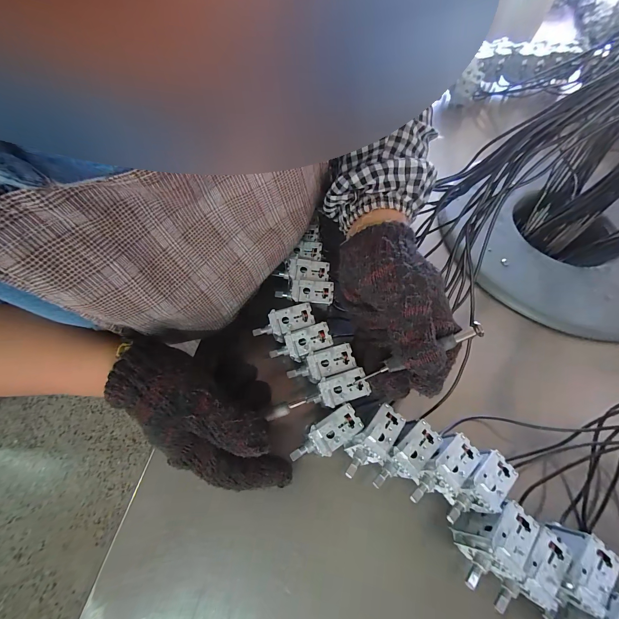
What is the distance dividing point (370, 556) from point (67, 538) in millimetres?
1069

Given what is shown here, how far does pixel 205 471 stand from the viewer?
0.206 m

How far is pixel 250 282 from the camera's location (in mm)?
254

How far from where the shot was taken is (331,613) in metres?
0.425

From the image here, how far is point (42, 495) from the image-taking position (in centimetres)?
100.1

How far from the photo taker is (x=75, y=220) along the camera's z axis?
15.9cm

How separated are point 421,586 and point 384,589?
5.3cm

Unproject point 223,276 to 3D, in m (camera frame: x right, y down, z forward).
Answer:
(-0.067, -0.026, 0.234)

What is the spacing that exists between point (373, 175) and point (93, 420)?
4.478ft

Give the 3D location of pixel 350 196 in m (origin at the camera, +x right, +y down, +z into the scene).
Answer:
(0.036, -0.101, 0.274)

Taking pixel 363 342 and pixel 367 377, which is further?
pixel 363 342

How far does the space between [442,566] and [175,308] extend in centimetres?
51.1

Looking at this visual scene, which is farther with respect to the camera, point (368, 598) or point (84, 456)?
point (84, 456)

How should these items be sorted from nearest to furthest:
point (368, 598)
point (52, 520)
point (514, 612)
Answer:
point (514, 612) → point (368, 598) → point (52, 520)

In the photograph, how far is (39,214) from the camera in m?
0.149

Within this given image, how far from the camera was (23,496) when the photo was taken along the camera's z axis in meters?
0.996

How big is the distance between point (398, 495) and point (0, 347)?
0.536m

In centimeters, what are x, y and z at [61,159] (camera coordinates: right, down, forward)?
(-11.2, -6.8, 13.5)

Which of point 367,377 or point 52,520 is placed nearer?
point 367,377

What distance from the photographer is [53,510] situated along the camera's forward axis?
98.5cm

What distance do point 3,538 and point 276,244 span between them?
56.29 inches

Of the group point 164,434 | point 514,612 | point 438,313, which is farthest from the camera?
point 514,612

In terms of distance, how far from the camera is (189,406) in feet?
0.642
